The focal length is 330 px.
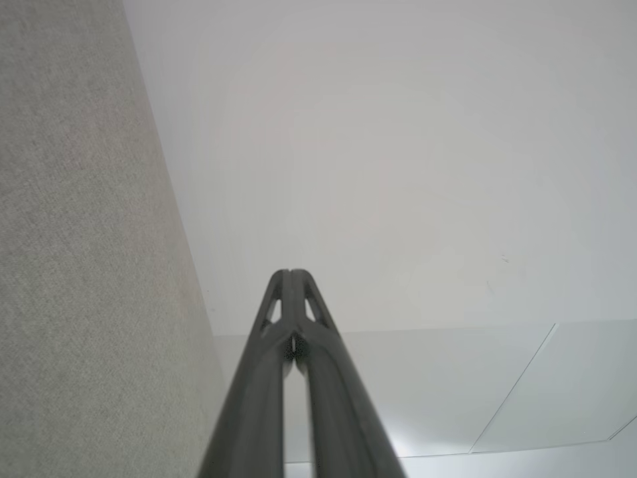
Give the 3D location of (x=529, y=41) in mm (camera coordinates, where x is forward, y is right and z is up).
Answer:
(438, 282, 264)

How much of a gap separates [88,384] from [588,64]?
0.679m

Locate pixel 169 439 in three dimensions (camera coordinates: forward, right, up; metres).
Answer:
(0.350, -0.165, -0.222)

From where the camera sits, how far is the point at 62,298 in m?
0.183

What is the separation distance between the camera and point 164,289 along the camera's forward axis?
339 mm

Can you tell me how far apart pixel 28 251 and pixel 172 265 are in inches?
8.40

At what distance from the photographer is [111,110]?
0.808 ft

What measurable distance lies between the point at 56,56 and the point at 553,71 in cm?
57.8

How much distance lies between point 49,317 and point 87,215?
7.2 centimetres

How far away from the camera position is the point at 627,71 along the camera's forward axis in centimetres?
46.7

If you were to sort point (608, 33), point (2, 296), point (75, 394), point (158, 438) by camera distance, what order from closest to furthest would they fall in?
point (2, 296) < point (75, 394) < point (158, 438) < point (608, 33)

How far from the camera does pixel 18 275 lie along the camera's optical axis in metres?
0.153

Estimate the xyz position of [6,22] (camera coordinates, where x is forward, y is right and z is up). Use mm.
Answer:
(144, -161, 112)

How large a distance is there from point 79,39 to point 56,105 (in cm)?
6.5

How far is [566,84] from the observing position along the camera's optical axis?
1.552 ft

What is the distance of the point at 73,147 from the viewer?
0.197 m

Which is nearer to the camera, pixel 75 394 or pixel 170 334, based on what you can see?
pixel 75 394

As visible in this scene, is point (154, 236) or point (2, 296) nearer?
point (2, 296)

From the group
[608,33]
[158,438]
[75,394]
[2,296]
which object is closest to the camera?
[2,296]

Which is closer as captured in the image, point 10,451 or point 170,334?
point 10,451

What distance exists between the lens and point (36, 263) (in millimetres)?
164

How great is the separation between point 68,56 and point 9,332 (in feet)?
0.575

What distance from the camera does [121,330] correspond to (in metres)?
0.247
